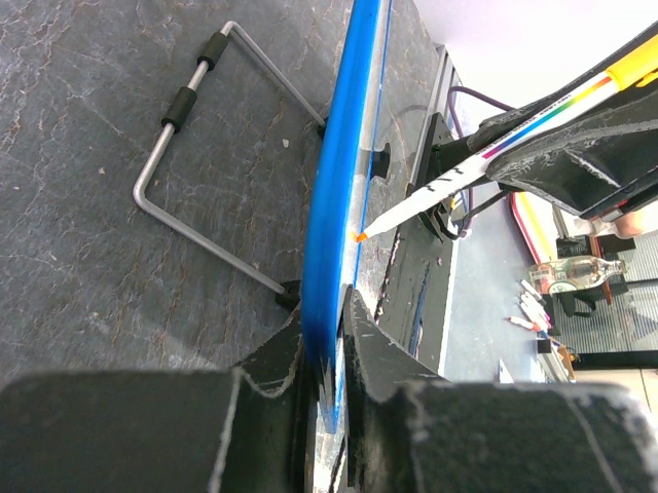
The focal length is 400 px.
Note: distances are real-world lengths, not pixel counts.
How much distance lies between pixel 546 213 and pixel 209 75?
3.267ft

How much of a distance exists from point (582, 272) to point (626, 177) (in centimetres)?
64.9

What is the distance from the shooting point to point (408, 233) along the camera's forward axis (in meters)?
0.422

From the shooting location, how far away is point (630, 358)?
9.428 feet

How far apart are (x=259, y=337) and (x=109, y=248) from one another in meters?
0.095

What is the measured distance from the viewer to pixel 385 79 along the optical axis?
0.460 meters

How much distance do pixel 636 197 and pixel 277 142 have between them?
0.216m

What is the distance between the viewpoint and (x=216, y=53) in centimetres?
23.9

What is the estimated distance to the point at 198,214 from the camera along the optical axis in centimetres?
21.6

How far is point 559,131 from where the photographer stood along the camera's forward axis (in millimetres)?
171

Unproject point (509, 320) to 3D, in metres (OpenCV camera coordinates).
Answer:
(0.289, 0.122, 0.667)

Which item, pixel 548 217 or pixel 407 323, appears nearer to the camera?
pixel 407 323

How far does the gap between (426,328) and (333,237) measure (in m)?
0.348

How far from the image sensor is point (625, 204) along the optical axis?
0.210 metres

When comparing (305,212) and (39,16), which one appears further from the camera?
(305,212)

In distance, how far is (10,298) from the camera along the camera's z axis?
0.143m

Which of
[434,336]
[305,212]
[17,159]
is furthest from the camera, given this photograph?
[434,336]

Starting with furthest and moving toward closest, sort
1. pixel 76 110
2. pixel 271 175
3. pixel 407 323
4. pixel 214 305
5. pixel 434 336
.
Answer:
pixel 434 336
pixel 407 323
pixel 271 175
pixel 214 305
pixel 76 110

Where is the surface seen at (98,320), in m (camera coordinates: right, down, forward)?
(-0.098, 0.030, 0.165)

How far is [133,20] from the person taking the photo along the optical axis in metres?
0.207

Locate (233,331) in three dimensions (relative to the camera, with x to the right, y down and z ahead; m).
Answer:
(-0.055, 0.046, 0.219)

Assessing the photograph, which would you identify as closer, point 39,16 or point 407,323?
point 39,16

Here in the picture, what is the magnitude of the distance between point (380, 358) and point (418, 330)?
1.046 feet
